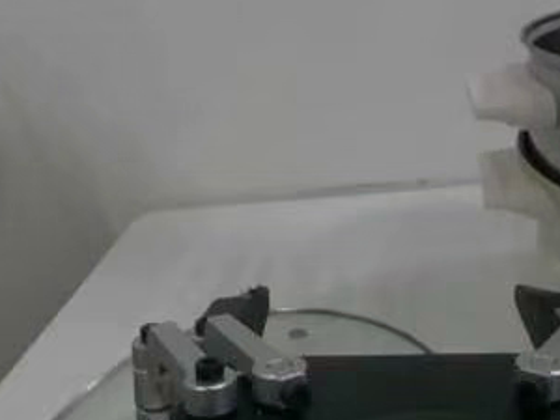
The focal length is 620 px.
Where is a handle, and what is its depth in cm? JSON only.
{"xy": [512, 101], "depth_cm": 34.5}
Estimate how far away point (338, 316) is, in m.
0.489
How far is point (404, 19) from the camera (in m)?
0.658
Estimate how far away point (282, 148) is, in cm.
71.3
